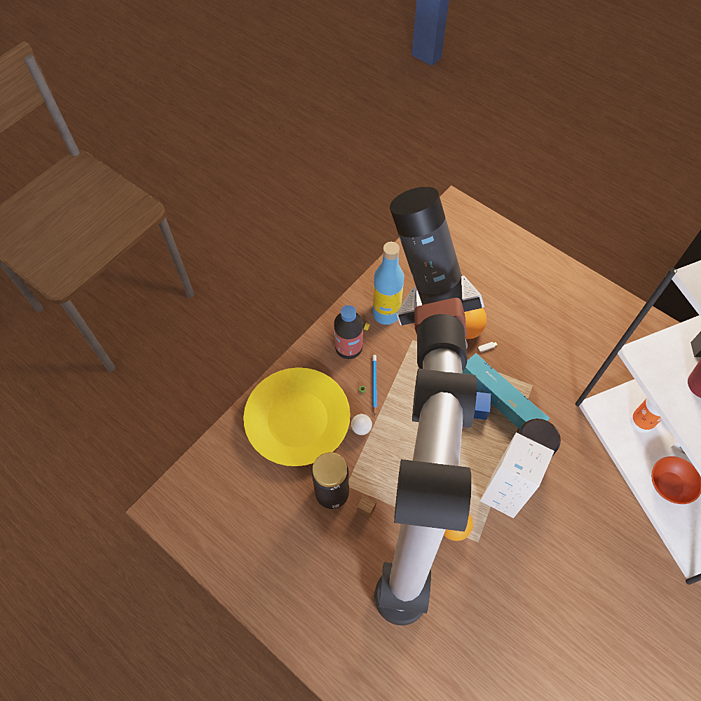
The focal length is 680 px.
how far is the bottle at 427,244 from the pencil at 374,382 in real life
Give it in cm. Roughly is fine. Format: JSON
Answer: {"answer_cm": 43}
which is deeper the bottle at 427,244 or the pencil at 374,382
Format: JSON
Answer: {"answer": "pencil"}
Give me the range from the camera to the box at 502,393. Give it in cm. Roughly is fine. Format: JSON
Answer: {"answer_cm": 133}
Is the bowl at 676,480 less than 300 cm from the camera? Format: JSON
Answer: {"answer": true}
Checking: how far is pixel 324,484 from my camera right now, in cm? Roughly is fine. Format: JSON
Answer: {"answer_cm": 114}
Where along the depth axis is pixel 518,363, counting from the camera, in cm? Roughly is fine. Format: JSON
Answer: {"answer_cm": 141}
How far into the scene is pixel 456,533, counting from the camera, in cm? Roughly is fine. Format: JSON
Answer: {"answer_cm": 120}
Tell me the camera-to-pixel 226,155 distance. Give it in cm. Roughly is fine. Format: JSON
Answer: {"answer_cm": 277}
